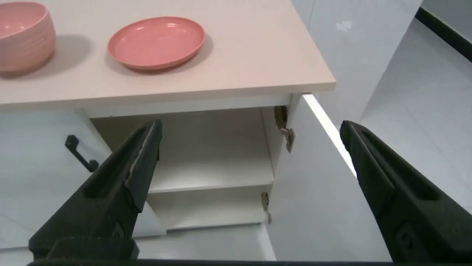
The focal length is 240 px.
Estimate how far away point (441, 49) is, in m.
1.723
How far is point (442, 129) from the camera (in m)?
1.312
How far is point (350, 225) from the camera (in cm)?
34.6
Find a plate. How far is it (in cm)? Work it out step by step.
Position in the image: (157, 43)
Endpoints: (107, 50), (204, 39)
Apparent size = sqrt((204 - 107)**2 + (50 - 39)**2) = 98 px
Physical size ~ 17.0 cm
Depth = focal length * physical size / apparent size = 240 * 17.0 / 98 = 41.6 cm
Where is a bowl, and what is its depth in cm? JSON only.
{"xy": [21, 37], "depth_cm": 36.4}
